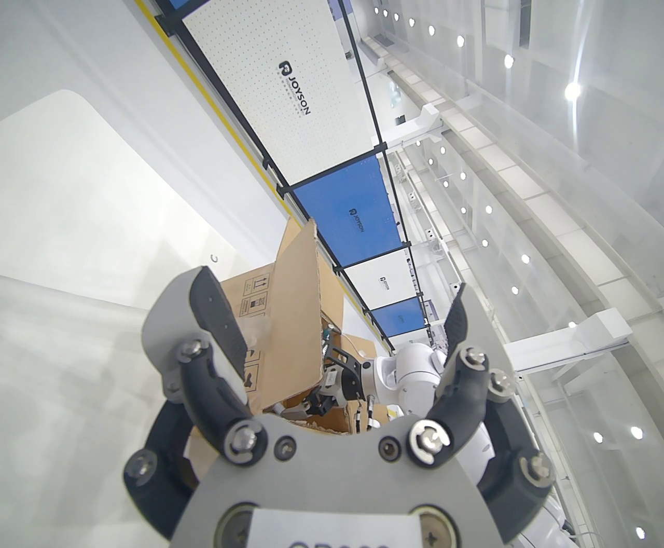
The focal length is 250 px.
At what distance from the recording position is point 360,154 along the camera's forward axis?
250.0 cm

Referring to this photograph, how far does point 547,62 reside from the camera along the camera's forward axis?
3968mm

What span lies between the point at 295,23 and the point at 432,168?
7.13 meters

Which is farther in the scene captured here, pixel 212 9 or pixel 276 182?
pixel 276 182

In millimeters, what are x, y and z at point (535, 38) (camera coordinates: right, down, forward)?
(3589, -4279, 3939)

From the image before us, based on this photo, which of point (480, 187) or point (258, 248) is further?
point (480, 187)

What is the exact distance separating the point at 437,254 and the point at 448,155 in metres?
2.99

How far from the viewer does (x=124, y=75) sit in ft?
3.82

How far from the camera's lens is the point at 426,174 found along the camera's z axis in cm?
783.9

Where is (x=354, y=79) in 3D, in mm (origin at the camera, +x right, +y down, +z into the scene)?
(148, -1679, 2070)

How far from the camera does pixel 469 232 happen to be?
7301 millimetres

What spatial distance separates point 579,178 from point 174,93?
640.3 cm

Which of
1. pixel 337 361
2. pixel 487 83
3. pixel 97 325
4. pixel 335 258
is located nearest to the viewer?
pixel 97 325

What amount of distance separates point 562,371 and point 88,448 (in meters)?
8.03

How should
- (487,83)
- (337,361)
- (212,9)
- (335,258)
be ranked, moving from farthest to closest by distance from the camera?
(487,83), (335,258), (212,9), (337,361)

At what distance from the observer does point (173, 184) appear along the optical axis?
1.30 m

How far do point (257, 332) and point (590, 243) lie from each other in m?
6.66

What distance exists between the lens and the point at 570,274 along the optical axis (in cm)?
494.4

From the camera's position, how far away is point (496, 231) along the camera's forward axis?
6.36m

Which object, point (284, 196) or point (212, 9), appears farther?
point (284, 196)

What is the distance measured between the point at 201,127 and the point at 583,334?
6574 millimetres

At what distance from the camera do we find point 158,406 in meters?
0.33

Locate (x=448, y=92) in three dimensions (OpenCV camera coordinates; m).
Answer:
(3.077, -5.051, 6.615)
